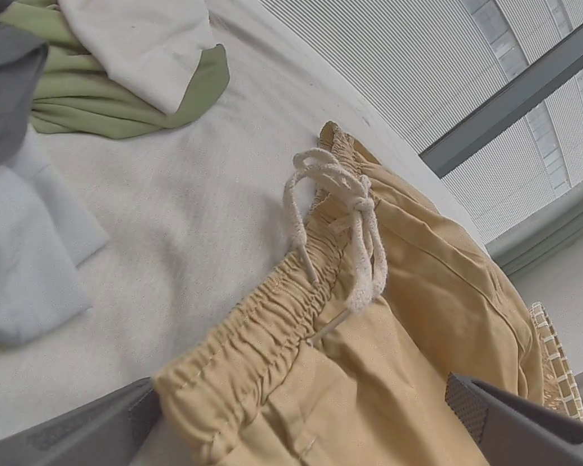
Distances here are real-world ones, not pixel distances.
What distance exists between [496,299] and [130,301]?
0.741 feet

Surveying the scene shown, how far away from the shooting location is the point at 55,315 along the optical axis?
66mm

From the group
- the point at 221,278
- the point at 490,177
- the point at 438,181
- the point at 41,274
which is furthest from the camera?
the point at 490,177

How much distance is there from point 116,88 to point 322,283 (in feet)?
0.445

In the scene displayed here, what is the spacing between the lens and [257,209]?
160 millimetres

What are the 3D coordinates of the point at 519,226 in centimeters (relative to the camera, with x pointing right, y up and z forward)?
(133.7, 4.2, 141.7)

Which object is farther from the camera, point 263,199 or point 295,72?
point 295,72

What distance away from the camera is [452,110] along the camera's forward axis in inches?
46.30

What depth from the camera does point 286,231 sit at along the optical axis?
0.166 meters

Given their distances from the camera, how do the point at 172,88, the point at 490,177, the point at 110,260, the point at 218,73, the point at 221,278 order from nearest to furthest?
the point at 110,260 < the point at 221,278 < the point at 172,88 < the point at 218,73 < the point at 490,177

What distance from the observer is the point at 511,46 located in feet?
3.060

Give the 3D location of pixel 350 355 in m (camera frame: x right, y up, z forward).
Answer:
(0.025, -0.053, 0.117)

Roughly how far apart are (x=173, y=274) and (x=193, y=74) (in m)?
0.131

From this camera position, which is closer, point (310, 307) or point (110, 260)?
point (110, 260)

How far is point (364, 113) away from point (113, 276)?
66.1 centimetres

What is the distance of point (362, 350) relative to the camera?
0.395 ft

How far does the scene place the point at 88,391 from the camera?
64 mm

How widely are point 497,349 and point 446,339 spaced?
0.037 meters

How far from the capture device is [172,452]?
0.228 ft

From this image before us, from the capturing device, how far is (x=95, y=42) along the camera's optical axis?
0.348ft

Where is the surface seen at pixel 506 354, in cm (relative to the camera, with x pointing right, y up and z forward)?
(15.2, -8.6, 16.5)

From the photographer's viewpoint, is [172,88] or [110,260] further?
[172,88]

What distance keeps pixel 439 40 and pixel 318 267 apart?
1.272m
